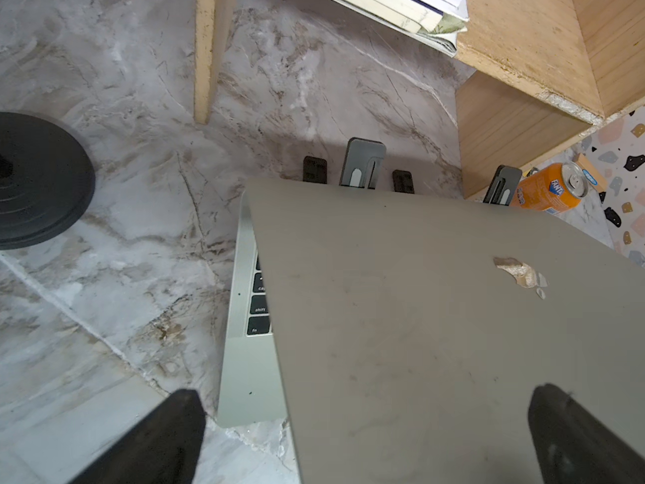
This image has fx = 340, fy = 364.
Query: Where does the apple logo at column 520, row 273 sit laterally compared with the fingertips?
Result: Around 9.8cm right.
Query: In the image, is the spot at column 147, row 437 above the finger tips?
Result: No.
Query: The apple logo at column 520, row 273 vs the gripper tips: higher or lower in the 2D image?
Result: In the 2D image, the apple logo at column 520, row 273 appears higher than the gripper tips.
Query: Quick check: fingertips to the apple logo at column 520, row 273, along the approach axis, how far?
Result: About 11.5cm.
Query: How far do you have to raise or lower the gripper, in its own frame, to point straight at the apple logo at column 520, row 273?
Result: It's 4.1cm down.
